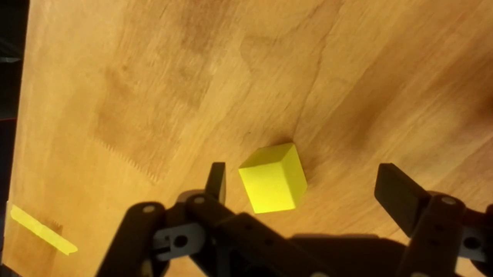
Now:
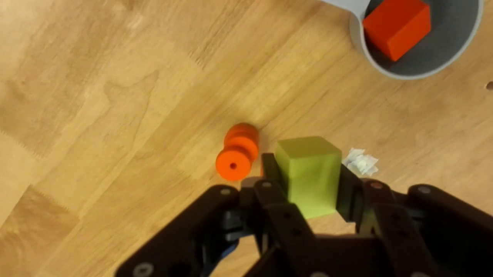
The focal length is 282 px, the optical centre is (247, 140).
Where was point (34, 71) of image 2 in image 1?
[137, 46]
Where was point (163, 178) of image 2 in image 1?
[345, 200]
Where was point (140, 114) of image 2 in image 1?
[303, 87]
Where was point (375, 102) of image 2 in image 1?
out of view
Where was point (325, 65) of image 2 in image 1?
out of view
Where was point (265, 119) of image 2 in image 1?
out of view
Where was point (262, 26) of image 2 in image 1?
out of view
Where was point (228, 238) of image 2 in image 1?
on the gripper
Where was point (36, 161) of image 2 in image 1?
[151, 185]
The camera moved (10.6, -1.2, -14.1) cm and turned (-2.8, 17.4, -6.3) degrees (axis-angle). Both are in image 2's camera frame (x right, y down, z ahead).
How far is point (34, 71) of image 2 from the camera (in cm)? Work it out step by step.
In image 1: (137, 46)
Lens distortion: small
Without the rotation = (137, 46) rotated by (2.8, -17.4, 6.3) degrees = (33, -9)
Disparity in y = -9 - 71 = -80 px
Pixels from centre = -9 - 140 = -149 px
Depth = (focal length * move down - pixels from centre * move ahead) / disparity = (282 * (-1.2) - (-149) * (-14.1)) / (-80) = (-338.4 - 2100.9) / (-80) = -2439.3 / (-80) = 30.5 cm
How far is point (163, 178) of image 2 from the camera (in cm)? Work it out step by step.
In image 1: (345, 200)
Lens distortion: small
Without the rotation = (345, 200) rotated by (2.8, -17.4, 6.3) degrees = (249, 188)
Disparity in x = 249 - 163 = 86 px
Pixels from centre = 249 - 247 = 2 px
Depth = (focal length * move right - pixels from centre * move ahead) / disparity = (282 * 10.6 - 2 * (-14.1)) / 86 = (2989.2 - (-28.2)) / 86 = 3017.4 / 86 = 35.1 cm
